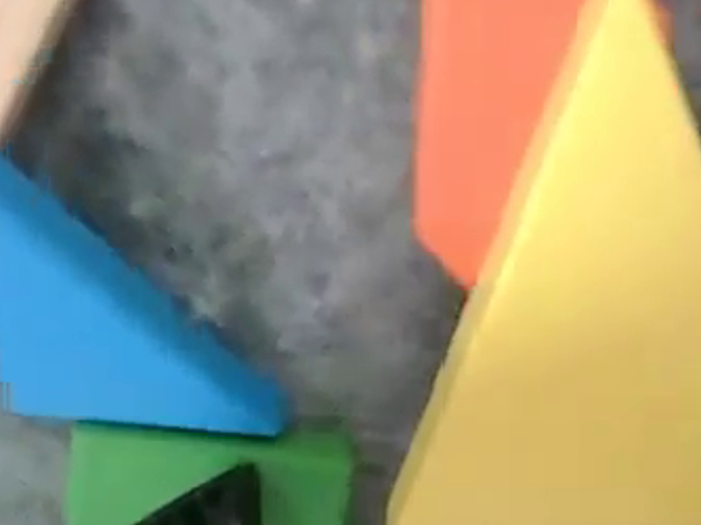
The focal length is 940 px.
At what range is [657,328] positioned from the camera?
105mm

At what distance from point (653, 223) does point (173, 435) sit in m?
0.060

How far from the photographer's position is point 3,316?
0.349 ft

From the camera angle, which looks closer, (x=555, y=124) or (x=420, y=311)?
(x=555, y=124)

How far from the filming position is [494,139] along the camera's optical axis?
10.5 cm

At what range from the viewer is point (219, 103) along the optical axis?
112mm

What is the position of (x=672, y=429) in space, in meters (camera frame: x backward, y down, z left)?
(-0.107, 0.019, -0.037)

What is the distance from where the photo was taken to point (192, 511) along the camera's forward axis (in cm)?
10.6

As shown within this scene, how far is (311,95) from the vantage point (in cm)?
11.2

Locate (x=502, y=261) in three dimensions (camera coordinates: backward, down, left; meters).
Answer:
(-0.105, 0.000, -0.017)

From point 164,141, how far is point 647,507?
0.234ft

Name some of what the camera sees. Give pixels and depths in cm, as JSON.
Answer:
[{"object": "yellow triangle", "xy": [624, 355], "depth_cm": 10.6}, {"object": "blue triangle", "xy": [89, 322], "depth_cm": 10.7}]

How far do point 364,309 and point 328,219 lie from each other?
1.3 cm

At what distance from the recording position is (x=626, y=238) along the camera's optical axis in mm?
102

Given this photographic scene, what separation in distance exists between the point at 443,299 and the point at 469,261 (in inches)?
0.41

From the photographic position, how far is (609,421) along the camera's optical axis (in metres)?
0.108
